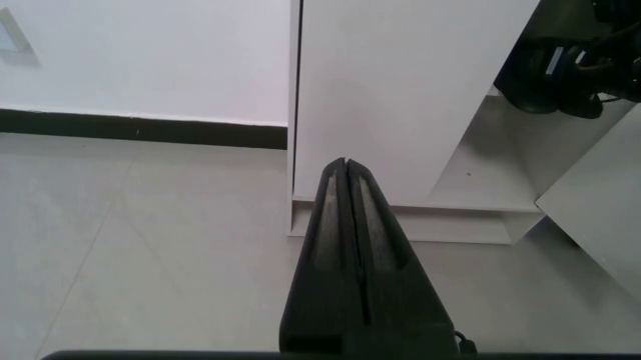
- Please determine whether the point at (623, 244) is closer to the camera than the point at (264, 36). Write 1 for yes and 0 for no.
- 1
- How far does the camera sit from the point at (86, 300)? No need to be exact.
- I'd say 24 in.
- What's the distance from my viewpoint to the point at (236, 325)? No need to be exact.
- The point at (236, 325) sits about 24 in away.
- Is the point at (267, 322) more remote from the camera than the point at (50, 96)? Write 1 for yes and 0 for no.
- 0
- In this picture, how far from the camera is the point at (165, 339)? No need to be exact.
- Approximately 23 in.
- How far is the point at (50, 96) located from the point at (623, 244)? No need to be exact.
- They're about 48 in apart.
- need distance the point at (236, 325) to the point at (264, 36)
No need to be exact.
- roughly 23 in
